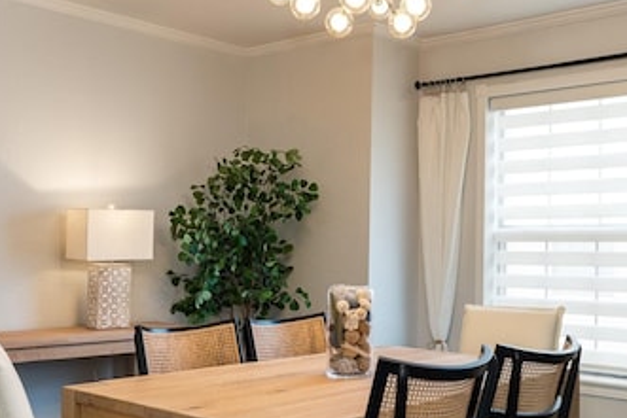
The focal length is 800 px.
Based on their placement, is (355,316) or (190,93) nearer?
(355,316)

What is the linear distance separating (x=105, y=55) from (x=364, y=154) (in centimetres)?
158

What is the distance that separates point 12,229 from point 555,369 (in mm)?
2812

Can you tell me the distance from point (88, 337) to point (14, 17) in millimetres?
1691

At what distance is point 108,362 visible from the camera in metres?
4.49

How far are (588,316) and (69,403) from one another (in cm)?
284

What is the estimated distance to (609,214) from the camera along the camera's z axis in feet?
13.7

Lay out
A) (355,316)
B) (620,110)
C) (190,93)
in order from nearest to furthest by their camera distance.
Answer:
(355,316) < (620,110) < (190,93)

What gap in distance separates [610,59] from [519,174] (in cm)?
77

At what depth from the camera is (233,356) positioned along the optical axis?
321cm

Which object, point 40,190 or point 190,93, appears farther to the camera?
point 190,93

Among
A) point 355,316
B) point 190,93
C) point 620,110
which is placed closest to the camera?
point 355,316

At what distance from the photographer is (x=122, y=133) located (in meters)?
4.65

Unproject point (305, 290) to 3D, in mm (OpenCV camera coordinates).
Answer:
(-47, 512, 4972)

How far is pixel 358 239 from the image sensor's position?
15.4ft

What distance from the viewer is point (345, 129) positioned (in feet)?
15.8

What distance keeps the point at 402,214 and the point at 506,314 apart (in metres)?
1.52

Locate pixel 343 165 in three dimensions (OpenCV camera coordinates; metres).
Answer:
(0.18, -0.26, 4.81)

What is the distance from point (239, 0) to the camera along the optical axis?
428 cm

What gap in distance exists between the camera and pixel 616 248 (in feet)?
13.7

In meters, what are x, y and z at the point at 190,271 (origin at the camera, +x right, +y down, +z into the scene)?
(-0.77, 0.39, 4.97)

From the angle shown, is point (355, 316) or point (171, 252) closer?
point (355, 316)

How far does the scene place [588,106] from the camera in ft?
14.1
